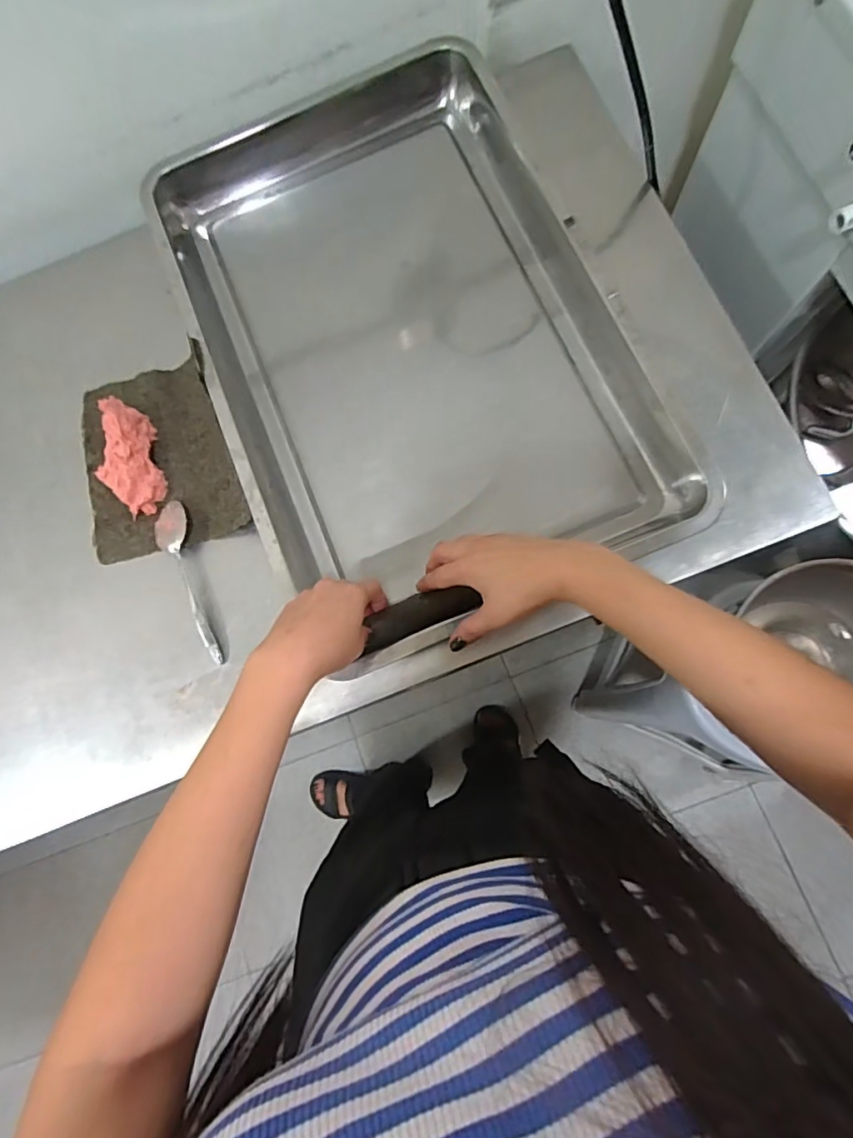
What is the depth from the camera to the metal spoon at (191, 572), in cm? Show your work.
Edge pixels: (166, 503), (216, 665)
Actual size across the view ~ 16.8 cm
Size in the image = sqrt((216 - 166)**2 + (665 - 503)**2) = 170 px
Focal length ~ 540 px
Depth = focal length * actual size / size in the image = 540 * 16.8 / 170 = 53.4 cm
